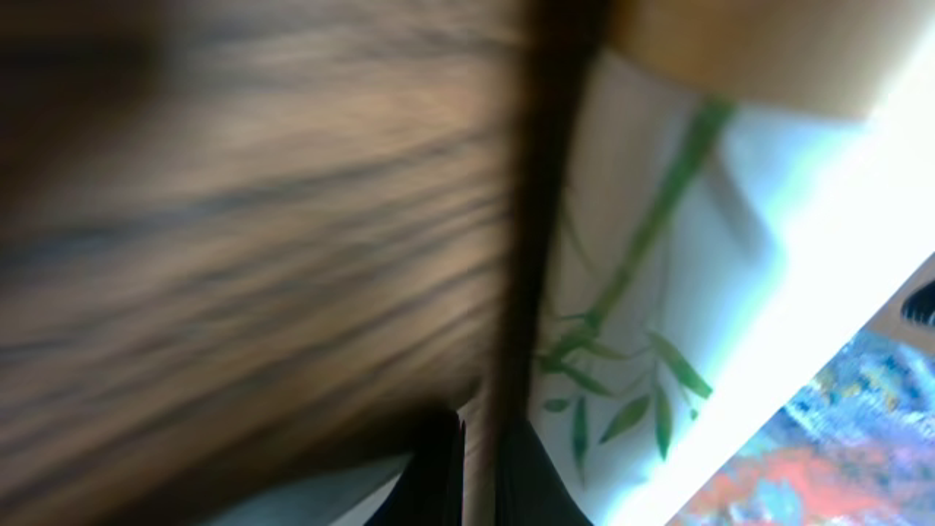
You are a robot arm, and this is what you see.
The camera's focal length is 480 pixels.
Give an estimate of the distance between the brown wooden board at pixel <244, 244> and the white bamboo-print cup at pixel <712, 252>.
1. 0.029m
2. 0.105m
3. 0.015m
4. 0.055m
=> 4. 0.055m
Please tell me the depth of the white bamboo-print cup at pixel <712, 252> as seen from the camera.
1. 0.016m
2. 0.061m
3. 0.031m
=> 2. 0.061m
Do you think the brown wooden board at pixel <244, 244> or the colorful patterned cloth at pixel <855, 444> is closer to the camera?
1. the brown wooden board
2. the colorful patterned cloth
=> 1. the brown wooden board
